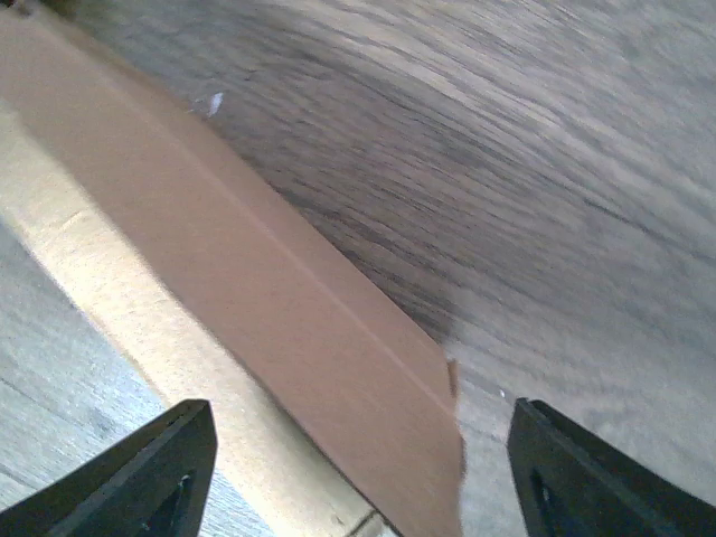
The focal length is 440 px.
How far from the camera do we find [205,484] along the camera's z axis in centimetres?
9.0

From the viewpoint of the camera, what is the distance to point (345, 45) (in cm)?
21.9

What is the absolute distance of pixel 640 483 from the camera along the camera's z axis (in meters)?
0.06

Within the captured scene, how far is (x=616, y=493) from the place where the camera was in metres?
0.06

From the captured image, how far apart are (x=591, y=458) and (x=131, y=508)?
0.225 ft

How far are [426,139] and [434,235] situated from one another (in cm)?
4.8

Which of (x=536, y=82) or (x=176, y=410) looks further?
(x=536, y=82)

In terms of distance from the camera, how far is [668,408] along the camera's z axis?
206mm

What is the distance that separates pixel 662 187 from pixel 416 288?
0.420ft

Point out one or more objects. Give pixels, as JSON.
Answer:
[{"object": "box", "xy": [280, 302]}]

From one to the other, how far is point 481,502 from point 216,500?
13.2 centimetres

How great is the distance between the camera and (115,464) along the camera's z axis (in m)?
0.06

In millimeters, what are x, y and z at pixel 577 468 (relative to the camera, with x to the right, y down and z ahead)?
(34, 31, 67)

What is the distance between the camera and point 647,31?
0.21m

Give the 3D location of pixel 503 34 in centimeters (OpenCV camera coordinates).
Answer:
(7.3, -11.6, 21.4)

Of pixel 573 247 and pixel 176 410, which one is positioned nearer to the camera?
pixel 176 410

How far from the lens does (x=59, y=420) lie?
0.22 metres
